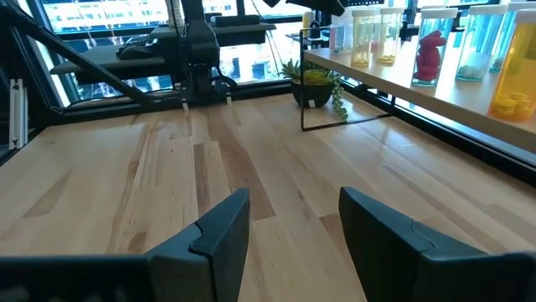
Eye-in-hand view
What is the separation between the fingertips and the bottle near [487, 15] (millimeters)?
The gap is 242 mm.
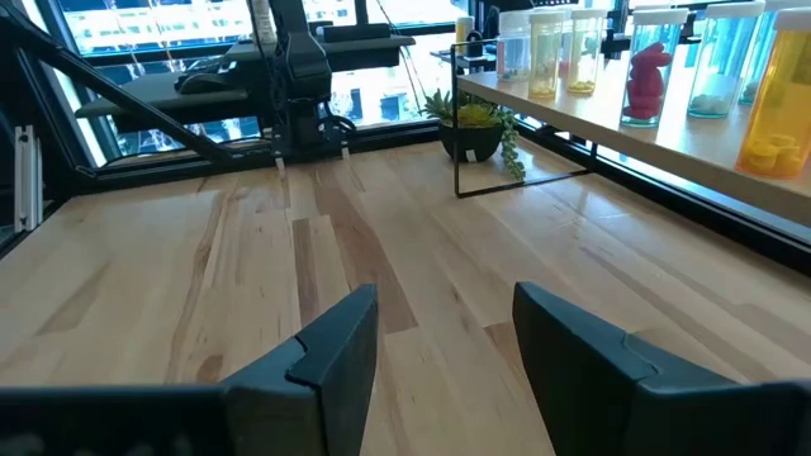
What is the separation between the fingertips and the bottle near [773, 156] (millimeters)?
The gap is 157 mm.
